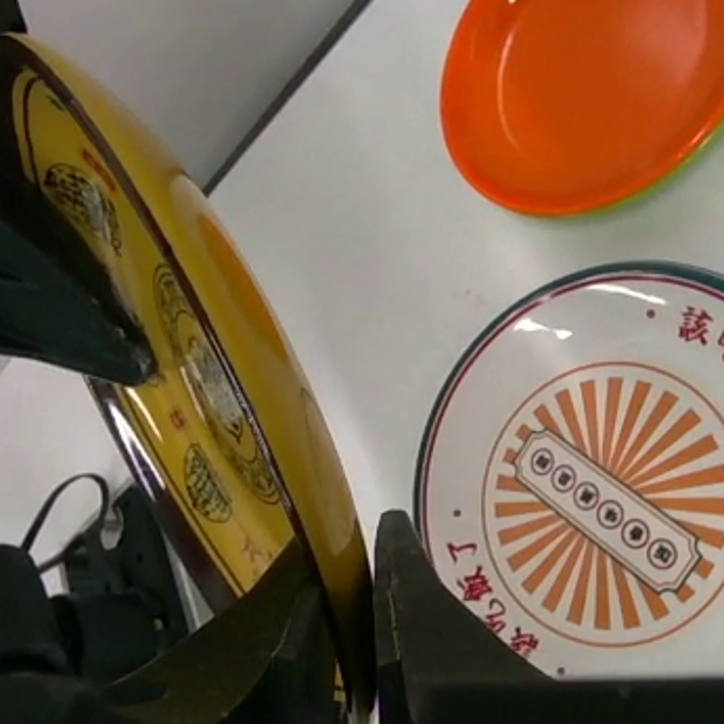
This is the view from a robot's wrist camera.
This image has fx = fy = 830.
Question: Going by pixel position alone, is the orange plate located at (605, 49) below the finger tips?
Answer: no

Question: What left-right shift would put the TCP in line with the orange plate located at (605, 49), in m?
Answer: right: 0.101 metres

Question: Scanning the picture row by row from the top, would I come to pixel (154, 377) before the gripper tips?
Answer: yes

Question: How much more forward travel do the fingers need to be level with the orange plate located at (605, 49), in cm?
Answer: 27.3 centimetres

